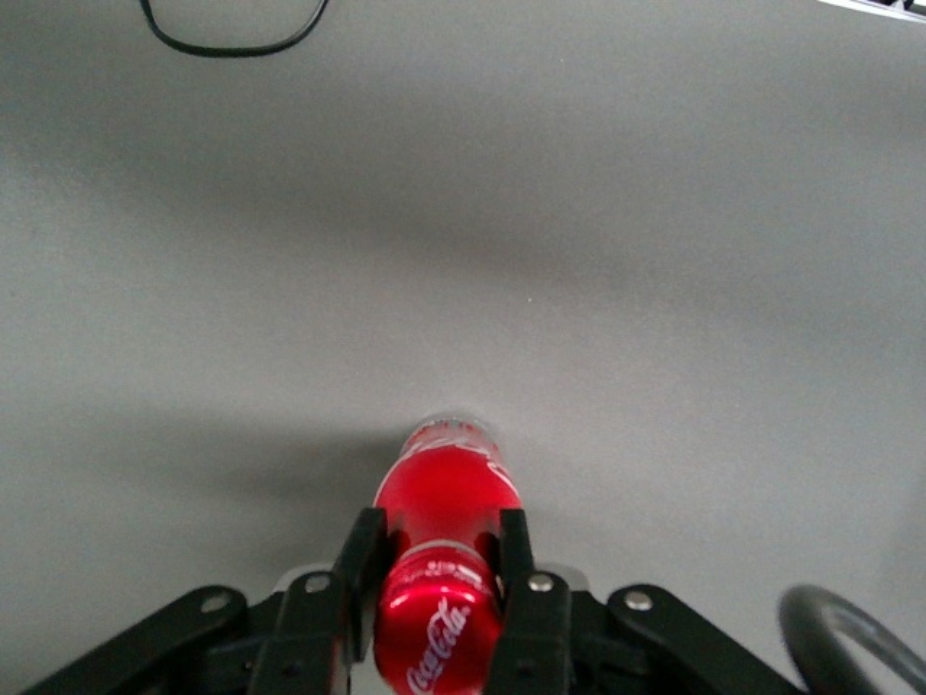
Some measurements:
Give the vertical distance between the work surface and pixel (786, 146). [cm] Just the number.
0.0
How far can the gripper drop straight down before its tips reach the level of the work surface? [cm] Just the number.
13.8
